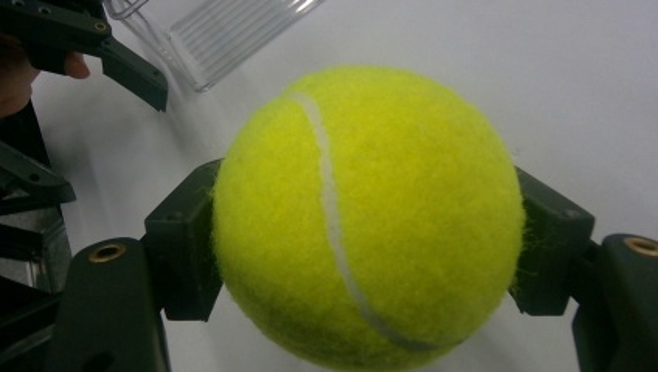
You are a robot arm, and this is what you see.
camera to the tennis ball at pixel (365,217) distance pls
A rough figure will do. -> From the lens, the tennis ball at pixel (365,217) is about 6 cm away.
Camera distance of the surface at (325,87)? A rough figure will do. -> The distance from the camera to the surface at (325,87) is 7 cm.
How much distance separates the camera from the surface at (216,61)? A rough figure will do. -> In camera coordinates, the surface at (216,61) has a depth of 26 cm.
